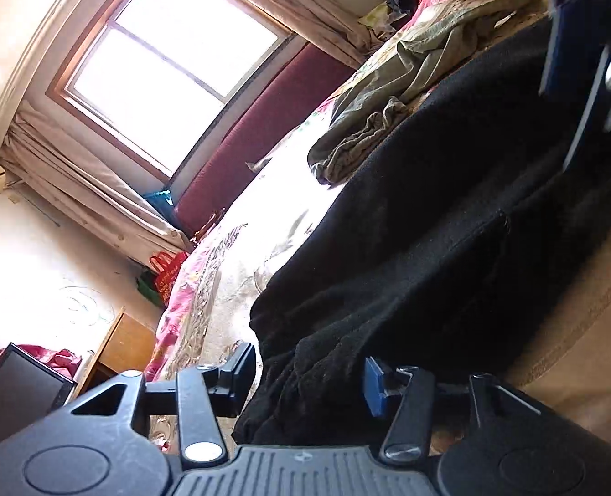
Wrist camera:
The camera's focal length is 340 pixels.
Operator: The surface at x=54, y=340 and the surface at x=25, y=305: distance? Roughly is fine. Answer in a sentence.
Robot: Measured point to point, the surface at x=54, y=340 and the surface at x=25, y=305 are 11 in apart.
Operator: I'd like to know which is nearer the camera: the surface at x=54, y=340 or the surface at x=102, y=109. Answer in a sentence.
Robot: The surface at x=54, y=340 and the surface at x=102, y=109 differ in depth, and the closer of them is the surface at x=54, y=340.
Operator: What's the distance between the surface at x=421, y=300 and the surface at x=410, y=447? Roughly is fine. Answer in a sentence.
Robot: distance from the surface at x=421, y=300 to the surface at x=410, y=447 is roughly 3 in
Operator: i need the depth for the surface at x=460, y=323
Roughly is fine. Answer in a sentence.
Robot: The surface at x=460, y=323 lies at roughly 5 in from the camera.
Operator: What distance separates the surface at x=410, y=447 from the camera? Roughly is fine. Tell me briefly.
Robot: The depth of the surface at x=410, y=447 is 2 in.
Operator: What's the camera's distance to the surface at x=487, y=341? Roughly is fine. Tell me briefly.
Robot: The scene depth at the surface at x=487, y=341 is 5 in.
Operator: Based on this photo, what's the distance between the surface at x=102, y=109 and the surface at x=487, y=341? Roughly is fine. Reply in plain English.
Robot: Straight-line distance, the surface at x=102, y=109 to the surface at x=487, y=341: 109 in.
